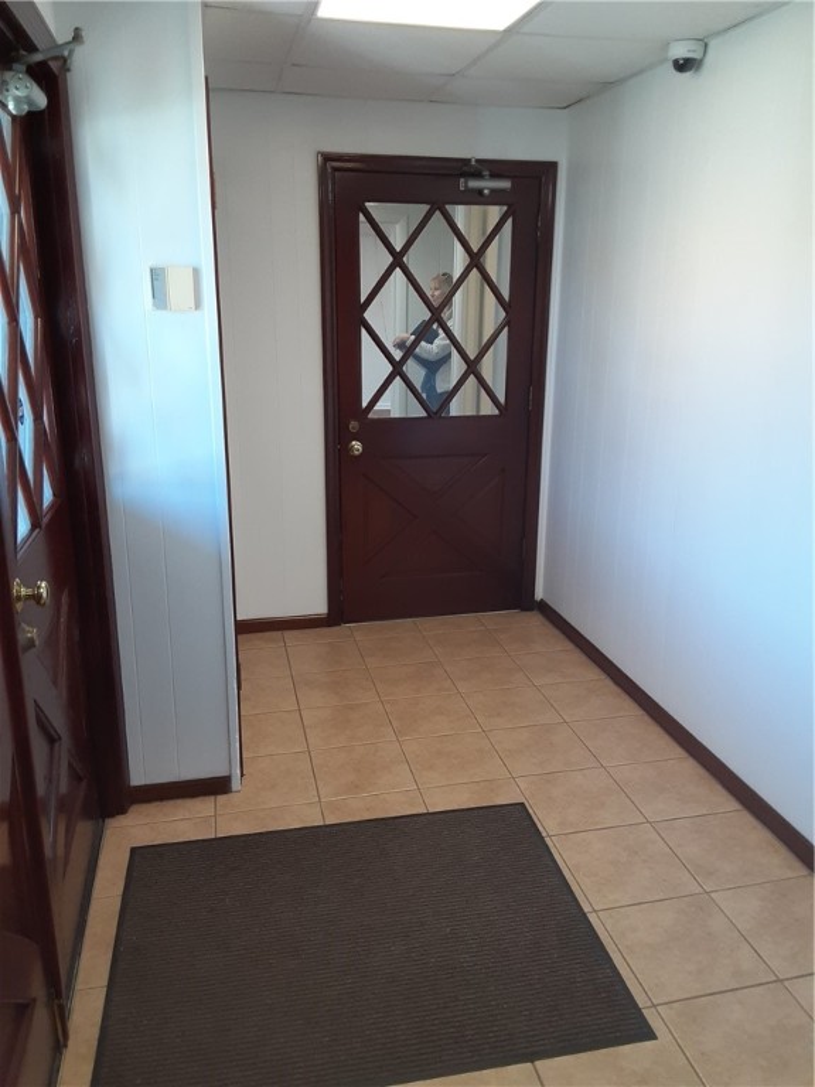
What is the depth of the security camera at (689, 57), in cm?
272.1
